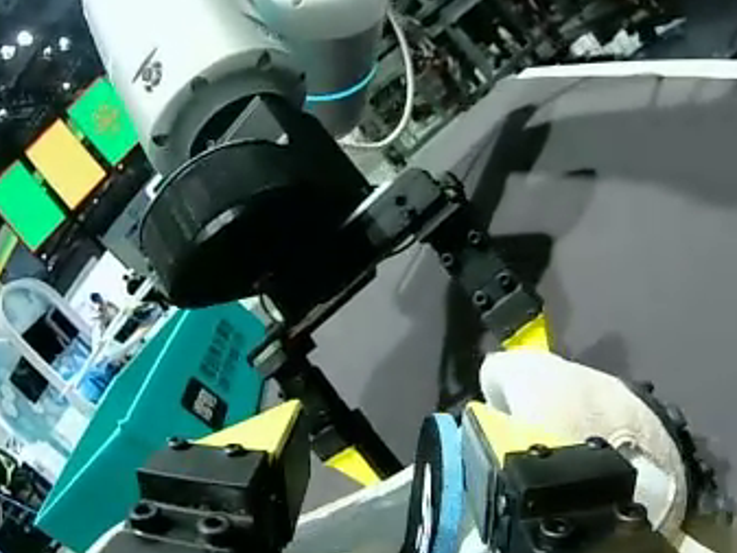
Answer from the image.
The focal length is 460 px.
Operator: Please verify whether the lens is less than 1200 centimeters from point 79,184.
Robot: Yes.
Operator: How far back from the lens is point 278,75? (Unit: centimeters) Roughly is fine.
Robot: Approx. 22 centimeters.
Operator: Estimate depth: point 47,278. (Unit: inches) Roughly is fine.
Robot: Approx. 223 inches.
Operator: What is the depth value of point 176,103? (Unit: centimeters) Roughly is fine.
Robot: Approx. 19 centimeters.
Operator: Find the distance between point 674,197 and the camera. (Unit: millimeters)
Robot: Approx. 267 millimeters.
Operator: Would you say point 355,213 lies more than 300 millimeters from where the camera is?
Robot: No.
